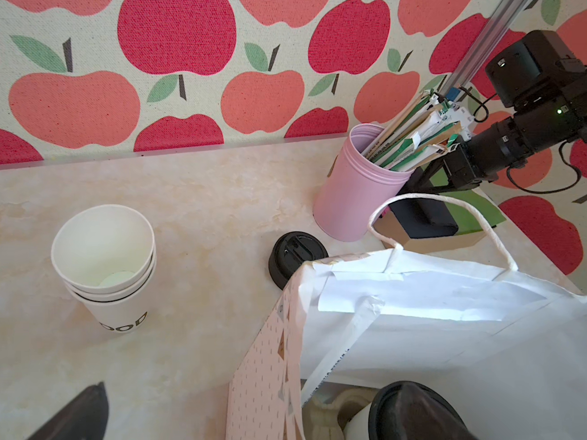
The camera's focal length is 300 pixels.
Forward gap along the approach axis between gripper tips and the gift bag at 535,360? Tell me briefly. Something like 0.097 m.
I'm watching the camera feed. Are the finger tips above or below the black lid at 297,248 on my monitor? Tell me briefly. The finger tips appear below the black lid at 297,248 in the frame.
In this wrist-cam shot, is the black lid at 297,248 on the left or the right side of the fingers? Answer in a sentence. Pretty sure it's right.
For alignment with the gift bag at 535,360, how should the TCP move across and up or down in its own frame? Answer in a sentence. Go 0.218 m right and 0.099 m down.
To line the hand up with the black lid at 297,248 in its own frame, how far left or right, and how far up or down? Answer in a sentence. Go 0.076 m right and 0.142 m down.
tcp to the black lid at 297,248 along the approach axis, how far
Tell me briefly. 0.327 m from the fingertips.
